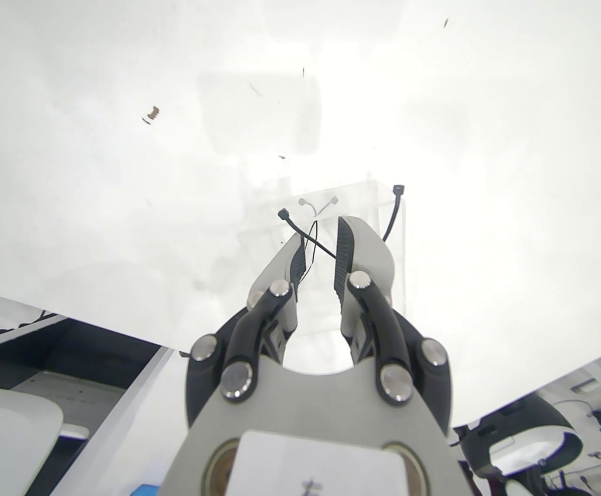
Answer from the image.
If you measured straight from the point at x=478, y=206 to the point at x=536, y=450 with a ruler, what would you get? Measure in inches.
Roughly 86.9 in.
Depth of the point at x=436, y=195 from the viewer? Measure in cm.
Roughly 15.5 cm.
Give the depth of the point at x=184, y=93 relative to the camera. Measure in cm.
Roughly 11.8 cm.
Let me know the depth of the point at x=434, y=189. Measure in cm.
Roughly 15.2 cm.
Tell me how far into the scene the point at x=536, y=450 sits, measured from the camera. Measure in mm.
Roughly 1304 mm.
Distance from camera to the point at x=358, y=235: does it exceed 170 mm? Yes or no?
No.
